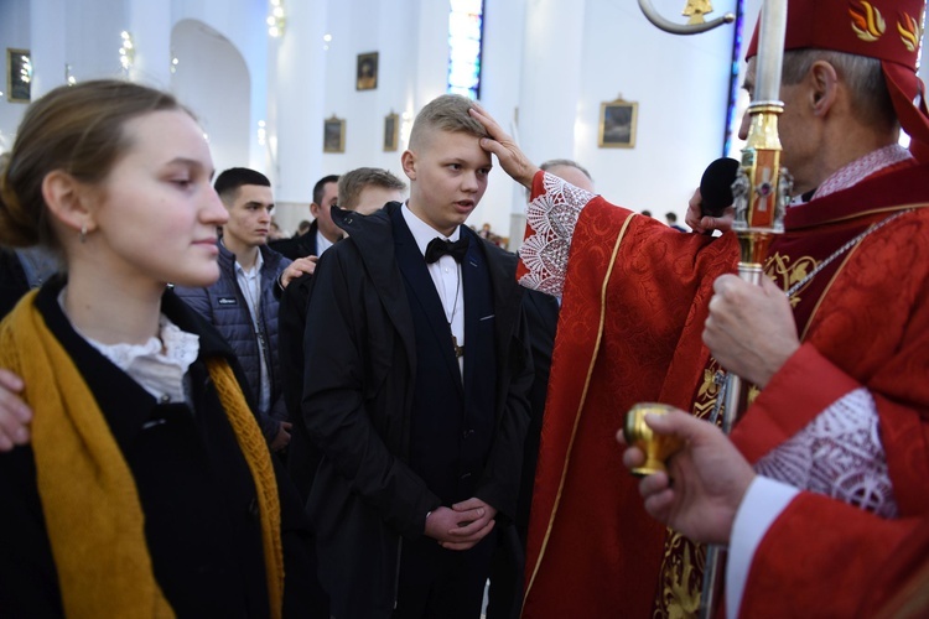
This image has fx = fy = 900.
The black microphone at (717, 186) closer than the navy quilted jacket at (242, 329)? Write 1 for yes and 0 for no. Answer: 1
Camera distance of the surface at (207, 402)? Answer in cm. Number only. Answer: 128.3
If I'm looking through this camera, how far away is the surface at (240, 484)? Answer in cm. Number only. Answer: 128.0
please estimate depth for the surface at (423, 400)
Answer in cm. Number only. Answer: 171.8
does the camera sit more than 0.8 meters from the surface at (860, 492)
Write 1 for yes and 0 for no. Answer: 1
